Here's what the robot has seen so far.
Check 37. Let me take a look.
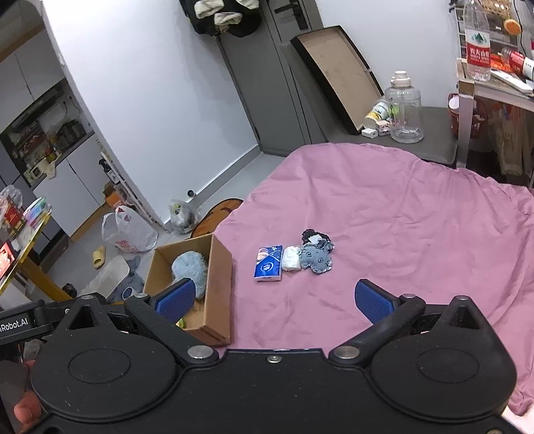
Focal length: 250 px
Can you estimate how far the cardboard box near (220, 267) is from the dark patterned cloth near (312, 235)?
My estimate is 7.5 inches.
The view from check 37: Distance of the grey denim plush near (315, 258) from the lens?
It's about 17.6 inches away.
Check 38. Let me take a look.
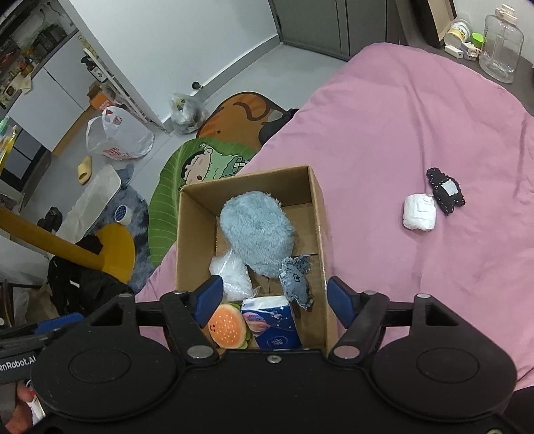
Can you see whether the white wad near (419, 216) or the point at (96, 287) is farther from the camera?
The point at (96, 287) sits farther back.
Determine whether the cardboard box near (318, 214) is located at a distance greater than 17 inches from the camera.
No.
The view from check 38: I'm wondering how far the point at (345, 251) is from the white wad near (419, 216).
About 4.2 inches, straight-line.
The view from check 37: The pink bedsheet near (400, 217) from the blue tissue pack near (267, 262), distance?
11.2 inches or so.
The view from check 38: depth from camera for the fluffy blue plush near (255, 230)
About 10.1 inches from the camera.
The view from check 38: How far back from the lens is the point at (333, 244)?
Somewhere near 12.3 inches.
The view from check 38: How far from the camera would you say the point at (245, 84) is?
47.6 inches.
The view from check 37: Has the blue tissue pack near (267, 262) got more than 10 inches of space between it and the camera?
Yes.
